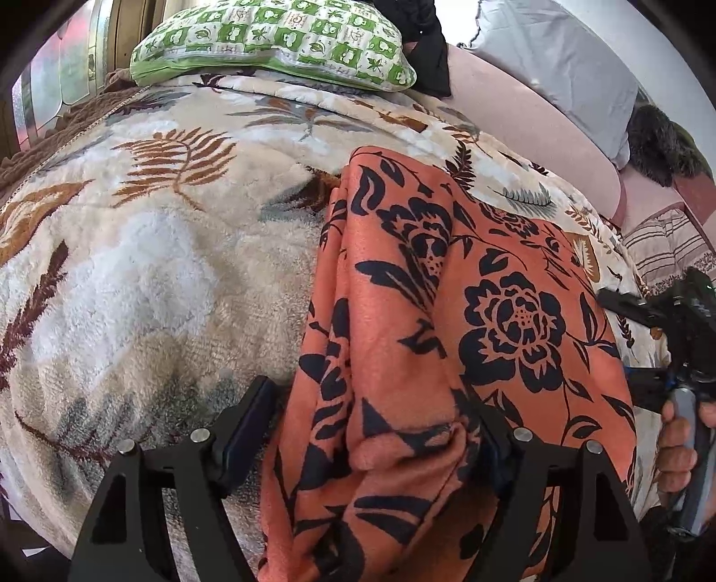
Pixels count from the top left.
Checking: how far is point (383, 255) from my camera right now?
About 102 millimetres from the camera.
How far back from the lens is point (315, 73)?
The camera is 326 millimetres from point (315, 73).
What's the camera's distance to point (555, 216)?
The depth is 382 millimetres.
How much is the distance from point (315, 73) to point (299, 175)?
Around 315 millimetres, point to point.
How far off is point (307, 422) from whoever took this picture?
Approximately 86 millimetres.
